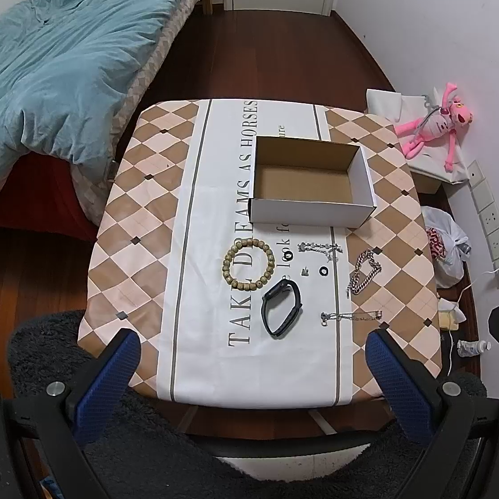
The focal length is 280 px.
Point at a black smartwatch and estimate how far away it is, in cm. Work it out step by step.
Pixel: (282, 282)
Edges: (266, 292), (294, 320)
Span in pixels = √((294 − 266)² + (320 − 292)²) = 40 px
Real span ≈ 5.4 cm
Depth = focal length × real span ÷ span in pixels = 280 × 5.4 ÷ 40 = 37.8 cm
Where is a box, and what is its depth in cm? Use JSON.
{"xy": [305, 181], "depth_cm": 45.1}
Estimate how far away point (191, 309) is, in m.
0.370
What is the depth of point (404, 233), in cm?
42.1
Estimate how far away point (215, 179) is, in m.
0.451
